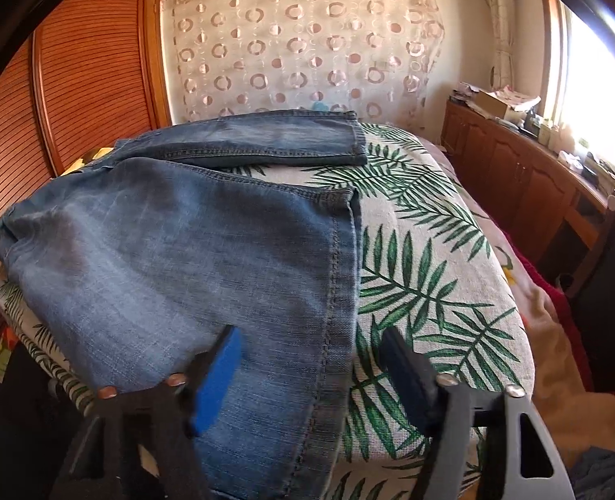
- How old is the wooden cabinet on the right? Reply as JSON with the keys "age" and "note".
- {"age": null, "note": "The cabinet's age can't be told from a photo."}
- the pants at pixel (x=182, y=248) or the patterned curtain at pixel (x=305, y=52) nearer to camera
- the pants
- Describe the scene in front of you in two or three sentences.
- A piece of blue denim clothing lies across a surface covered in white fabric with a green leaf print. Behind it hangs a pale, sheer curtain, with slatted reddish-brown wood on the left and a wooden cabinet holding assorted items on the right. My dark gripper fingers are visible at the bottom.
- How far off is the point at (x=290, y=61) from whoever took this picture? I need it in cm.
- 162.4 cm
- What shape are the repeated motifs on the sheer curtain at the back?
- They are round, and many look like rings.
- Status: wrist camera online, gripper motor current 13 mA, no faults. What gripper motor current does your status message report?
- 13 mA
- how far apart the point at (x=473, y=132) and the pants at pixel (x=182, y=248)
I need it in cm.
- 187.4 cm
